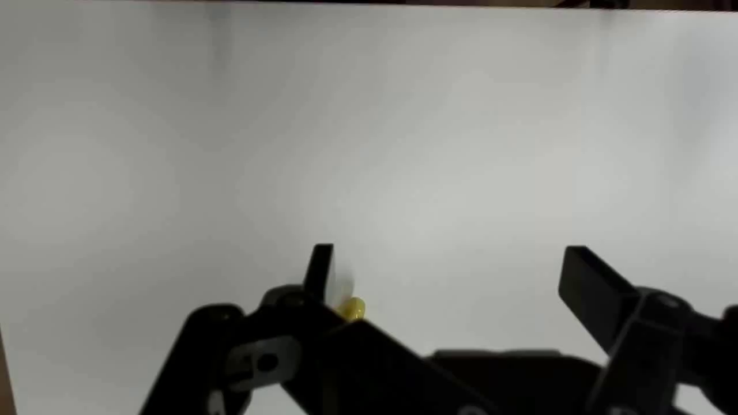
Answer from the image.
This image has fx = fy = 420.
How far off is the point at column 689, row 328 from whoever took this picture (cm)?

10.9 cm.

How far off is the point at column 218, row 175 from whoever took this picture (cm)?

54.8 cm.

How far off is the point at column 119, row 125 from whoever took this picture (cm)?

52.0 cm.

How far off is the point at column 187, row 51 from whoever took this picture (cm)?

51.2 cm.

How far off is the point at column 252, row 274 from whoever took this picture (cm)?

58.2 cm.

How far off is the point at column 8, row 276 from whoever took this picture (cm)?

54.2 cm.

